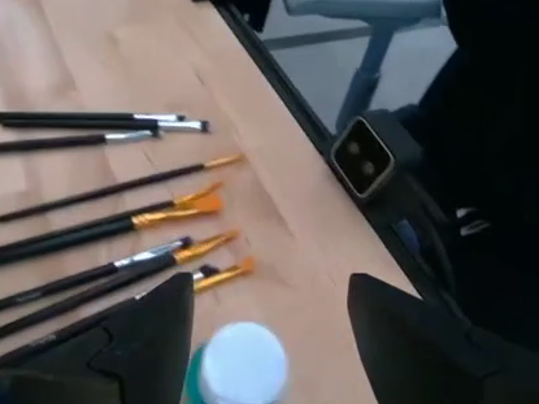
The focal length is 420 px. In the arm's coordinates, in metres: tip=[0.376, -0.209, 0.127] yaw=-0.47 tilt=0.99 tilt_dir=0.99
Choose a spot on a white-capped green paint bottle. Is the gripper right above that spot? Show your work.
White-capped green paint bottle: at (233, 377)
Spot straight below the gripper: (251, 338)
Error right in the picture ≈ -0.005 m
Error up in the picture ≈ -0.012 m
Picture right, in the arm's axes = (cos(yaw), sin(yaw)) = (cos(-0.47), sin(-0.47)) = (0.892, -0.453)
Picture up, in the arm's axes = (-sin(yaw), cos(yaw)) = (0.453, 0.892)
Move = error right × picture right + error up × picture up = -0.005 × (0.892, -0.453) + (-0.012) × (0.453, 0.892) = (-0.010, -0.008) m
Target = tip + move = (0.376, -0.209) + (-0.010, -0.008) = (0.366, -0.217) m
Distance to move = √((-0.010)² + (-0.008)²) = 0.013 m
Lined up (within 0.02 m)? 0.013 < 0.02, so yes
